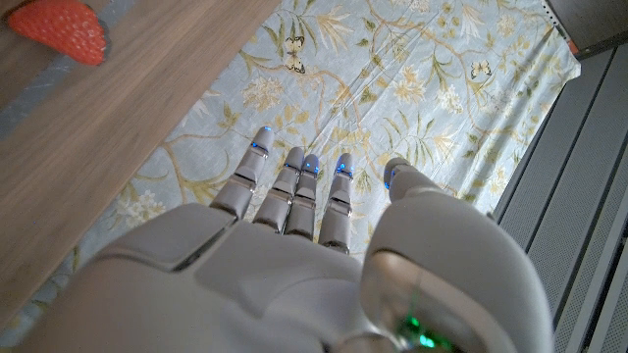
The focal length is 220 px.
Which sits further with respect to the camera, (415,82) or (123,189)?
(415,82)

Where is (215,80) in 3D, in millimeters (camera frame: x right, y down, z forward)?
(-218, -204, 468)

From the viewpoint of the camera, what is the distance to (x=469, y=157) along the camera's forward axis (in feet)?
2.105

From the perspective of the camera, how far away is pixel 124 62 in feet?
0.819

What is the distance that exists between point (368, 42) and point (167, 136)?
20.25 inches

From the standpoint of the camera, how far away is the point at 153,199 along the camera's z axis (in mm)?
437

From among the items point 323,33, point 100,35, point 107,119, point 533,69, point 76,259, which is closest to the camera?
point 100,35

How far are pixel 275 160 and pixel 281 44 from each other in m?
0.248

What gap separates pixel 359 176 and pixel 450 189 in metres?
0.283

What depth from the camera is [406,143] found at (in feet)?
1.940

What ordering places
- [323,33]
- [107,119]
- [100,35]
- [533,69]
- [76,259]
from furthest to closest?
[533,69], [323,33], [76,259], [107,119], [100,35]

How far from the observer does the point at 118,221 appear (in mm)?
421

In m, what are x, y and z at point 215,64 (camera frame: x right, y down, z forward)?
(-0.198, -0.216, 0.426)

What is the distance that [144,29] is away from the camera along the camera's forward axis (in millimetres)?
246

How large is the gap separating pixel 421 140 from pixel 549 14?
68.5cm

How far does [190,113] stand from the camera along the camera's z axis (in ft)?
1.493

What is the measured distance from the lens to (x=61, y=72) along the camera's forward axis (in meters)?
0.201

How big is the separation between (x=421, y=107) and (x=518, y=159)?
1.251ft

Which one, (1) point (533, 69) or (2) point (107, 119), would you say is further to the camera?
(1) point (533, 69)

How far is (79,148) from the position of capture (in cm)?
27.3

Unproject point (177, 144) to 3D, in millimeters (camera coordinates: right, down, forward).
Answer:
(-286, -75, 448)

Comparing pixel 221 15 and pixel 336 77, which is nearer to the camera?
pixel 221 15

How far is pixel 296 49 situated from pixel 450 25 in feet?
1.554
